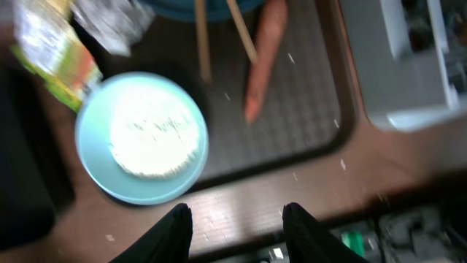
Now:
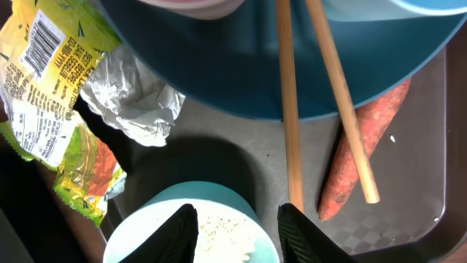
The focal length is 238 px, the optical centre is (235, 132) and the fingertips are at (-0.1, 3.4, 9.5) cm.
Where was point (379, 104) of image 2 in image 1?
[267, 19]
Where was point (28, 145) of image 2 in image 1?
[32, 56]
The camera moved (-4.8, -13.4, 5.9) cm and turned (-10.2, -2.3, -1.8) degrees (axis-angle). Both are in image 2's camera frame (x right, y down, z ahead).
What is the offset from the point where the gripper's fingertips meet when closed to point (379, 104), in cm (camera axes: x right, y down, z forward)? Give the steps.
Same point in image 1: (267, 19)
Lens distortion: small
Corrected for the turn = (267, 19) rotated by (10.2, 2.3, 1.8) degrees = (286, -38)
Shift in y = -38 - 104 = -142 px
Pixels from centre = -38 - 132 = -170 px
Depth = (focal length · move down - pixels from centre · move ahead) / shift = (238 · (-13.4) - (-170) · 5.9) / (-142) = (-3189.2 - (-1003)) / (-142) = -2186.2 / (-142) = 15.4 cm
Right of the camera = (x - centre x) · depth / focal length = (379 - 235) · 15.4 / 238 = 9.3 cm
Down from the camera = (y - centre y) · depth / focal length = (104 - 132) · 15.4 / 238 = -1.8 cm
From the fingertips = (right, down, depth) - fingertips = (9.3, -1.8, 15.4) - (-0.1, 3.4, 9.5) = (9.4, -5.2, 5.9) cm
Would the fingertips close on that exact spot? no
